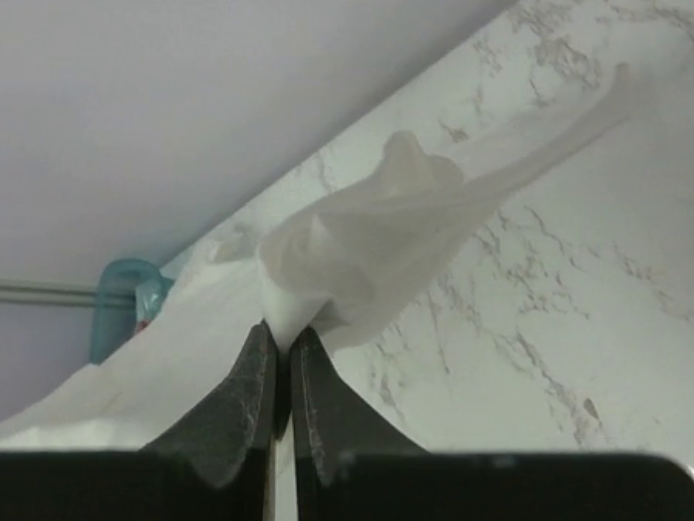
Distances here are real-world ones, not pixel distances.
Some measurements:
1. From point (671, 275), how far is point (357, 64)?
31.1 cm.
2. which is deeper point (357, 64) or point (512, 308)
Point (357, 64).
3. What's the camera's distance to point (612, 285)?
42.4 cm.
